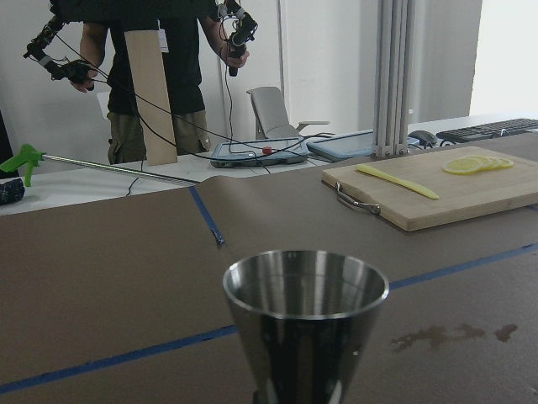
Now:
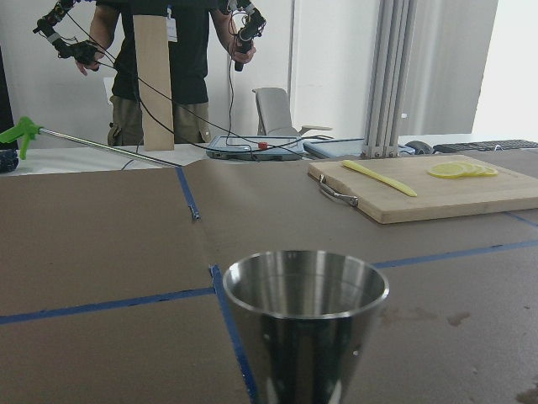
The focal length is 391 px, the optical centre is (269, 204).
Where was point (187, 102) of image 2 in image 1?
[184, 111]
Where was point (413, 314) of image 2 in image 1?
[460, 331]
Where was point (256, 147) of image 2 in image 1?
[261, 153]
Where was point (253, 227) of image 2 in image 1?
[279, 248]
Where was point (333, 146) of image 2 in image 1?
[337, 143]
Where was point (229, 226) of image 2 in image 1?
[256, 249]
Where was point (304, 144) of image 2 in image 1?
[307, 144]
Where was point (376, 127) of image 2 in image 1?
[384, 126]
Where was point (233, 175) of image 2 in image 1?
[247, 190]
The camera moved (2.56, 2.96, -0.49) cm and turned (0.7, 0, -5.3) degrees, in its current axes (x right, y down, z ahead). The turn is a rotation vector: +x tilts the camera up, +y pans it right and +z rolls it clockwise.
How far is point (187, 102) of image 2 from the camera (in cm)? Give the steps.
Same point in image 1: (184, 111)
Lens distortion: small
Corrected for the turn = (184, 111) rotated by (-0.7, 0, 5.3) degrees = (193, 109)
Shift in y = 109 - 102 = 7 px, too small to triangulate
Depth by eye ≈ 161.7 cm
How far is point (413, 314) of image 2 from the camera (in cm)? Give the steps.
Same point in image 1: (460, 331)
Lens distortion: small
Corrected for the turn = (460, 331) rotated by (-0.7, 0, 5.3) degrees = (448, 354)
Shift in y = 354 - 314 = 40 px
Pixels from centre = 354 - 204 = 150 px
Depth = (focal length · move down - pixels from centre · move ahead) / shift = (391 · 2.96 - 150 · (-0.49)) / 40 = (1157.36 - (-73.5)) / 40 = 1230.86 / 40 = 30.8 cm
